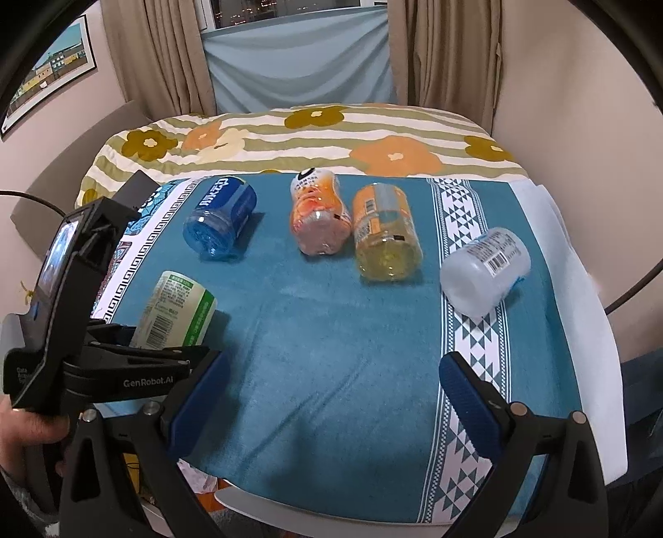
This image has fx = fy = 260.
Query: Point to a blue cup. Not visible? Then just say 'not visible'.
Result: (219,221)
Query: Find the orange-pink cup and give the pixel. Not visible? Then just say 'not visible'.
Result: (318,217)
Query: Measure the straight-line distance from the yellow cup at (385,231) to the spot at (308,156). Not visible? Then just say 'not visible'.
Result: 66.7 cm.
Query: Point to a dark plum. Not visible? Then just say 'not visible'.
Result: not visible
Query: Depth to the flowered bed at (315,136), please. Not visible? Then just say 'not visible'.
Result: 81.5 cm.
